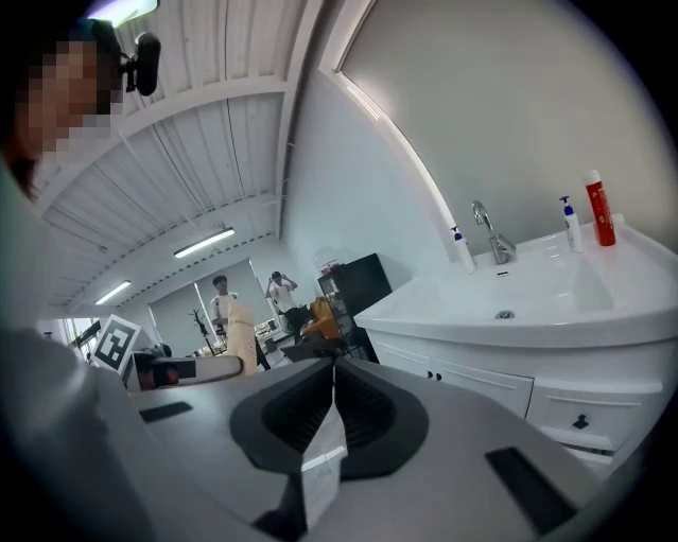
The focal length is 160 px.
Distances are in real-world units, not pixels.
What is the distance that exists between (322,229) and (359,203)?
2.672 ft

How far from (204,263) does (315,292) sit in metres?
3.00

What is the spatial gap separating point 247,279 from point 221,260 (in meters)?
0.86

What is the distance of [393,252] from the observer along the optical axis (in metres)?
1.07

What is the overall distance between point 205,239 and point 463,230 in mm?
3248

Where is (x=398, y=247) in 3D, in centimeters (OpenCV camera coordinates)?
(39.0, -15.4, 101.6)

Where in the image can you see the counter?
(550, 286)

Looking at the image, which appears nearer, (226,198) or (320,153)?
(320,153)

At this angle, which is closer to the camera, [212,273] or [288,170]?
[288,170]

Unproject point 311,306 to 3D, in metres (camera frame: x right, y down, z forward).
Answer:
(-0.495, 0.629, 2.812)

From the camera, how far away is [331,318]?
209.7cm

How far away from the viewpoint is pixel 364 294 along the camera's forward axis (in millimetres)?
1112

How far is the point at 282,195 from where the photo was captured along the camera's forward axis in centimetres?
268.4

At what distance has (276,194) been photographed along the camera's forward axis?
258.8cm

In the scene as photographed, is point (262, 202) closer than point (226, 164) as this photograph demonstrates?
No

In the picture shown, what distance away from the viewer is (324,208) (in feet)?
5.53

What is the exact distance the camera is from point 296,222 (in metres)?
2.65

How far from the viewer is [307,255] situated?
8.949 feet
